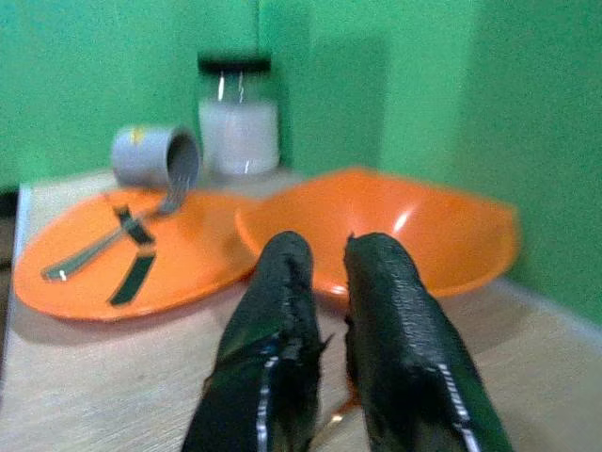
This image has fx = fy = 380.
What's the depth of the spot at pixel <175, 47> in this frame (millimeters)? Answer: 502
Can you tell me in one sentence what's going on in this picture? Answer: Dark gripper fingers reach over a pale surface towards an orange bowl and an orange plate with a fork on it, with a grey cup and a dark-lidded jar in the background.
Tell me the distance from the viewpoint to the bowl seen at <415, 227>. In millimeters, please. Answer: 300
What depth would a depth sensor at the camera report for the spot at pixel <451, 24> (millimeters)? Answer: 284
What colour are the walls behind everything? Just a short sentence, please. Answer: The walls are green.
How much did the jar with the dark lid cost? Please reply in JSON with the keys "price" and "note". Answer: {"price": null, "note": "The photo doesn't show what the jar cost, so I can't tell."}
Please tell me the depth of the spot at pixel <585, 390> as seen from the camera. In millimeters, please. Answer: 201
